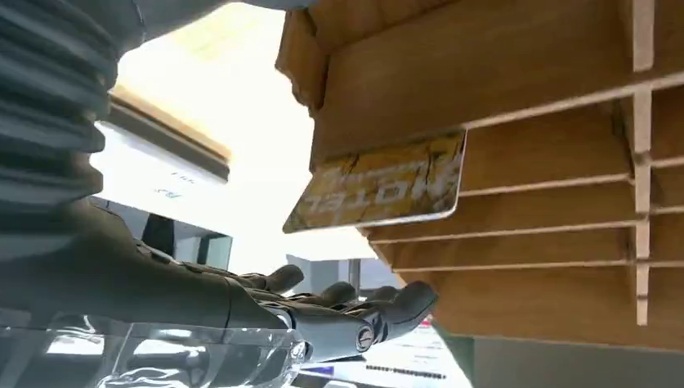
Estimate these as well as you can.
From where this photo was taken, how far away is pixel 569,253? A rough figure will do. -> ~14cm
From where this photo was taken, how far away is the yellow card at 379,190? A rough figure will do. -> ~10cm
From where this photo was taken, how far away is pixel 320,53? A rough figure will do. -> ~15cm
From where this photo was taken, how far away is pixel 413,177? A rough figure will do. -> ~10cm
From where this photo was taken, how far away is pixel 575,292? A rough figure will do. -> ~18cm
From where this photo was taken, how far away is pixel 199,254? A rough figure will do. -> ~391cm
